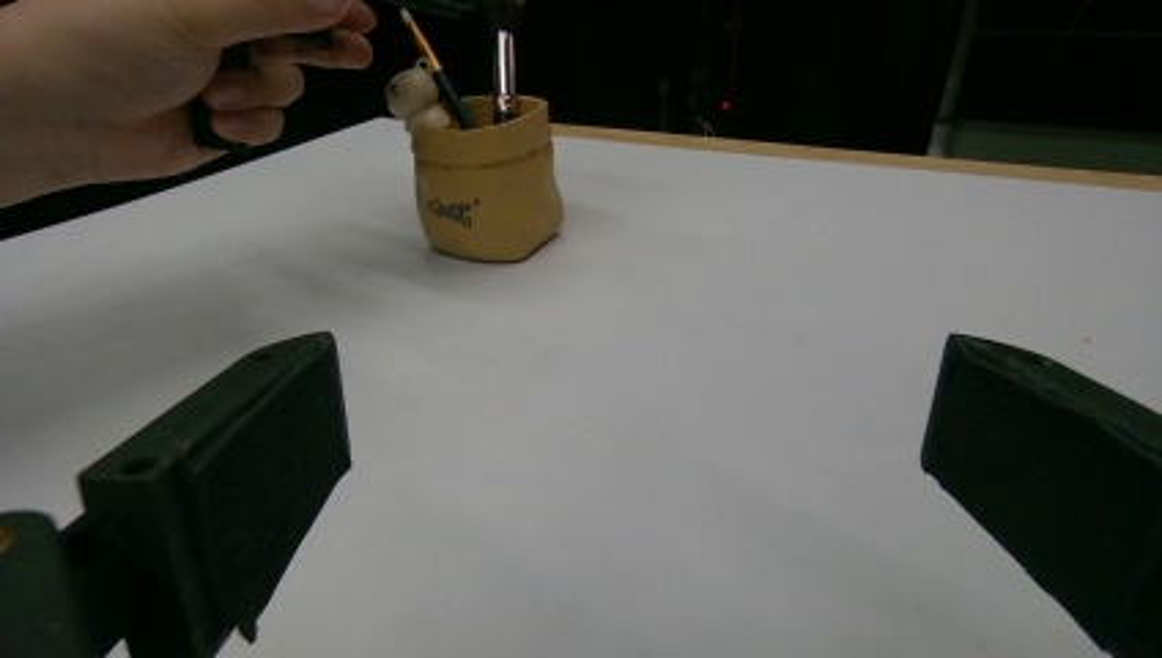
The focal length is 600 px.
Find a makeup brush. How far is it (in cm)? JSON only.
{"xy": [450, 94], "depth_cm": 31.9}
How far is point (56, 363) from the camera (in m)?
0.296
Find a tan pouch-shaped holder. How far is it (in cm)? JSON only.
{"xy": [489, 206], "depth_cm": 31.7}
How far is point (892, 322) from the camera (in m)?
0.249
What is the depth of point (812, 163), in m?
0.418
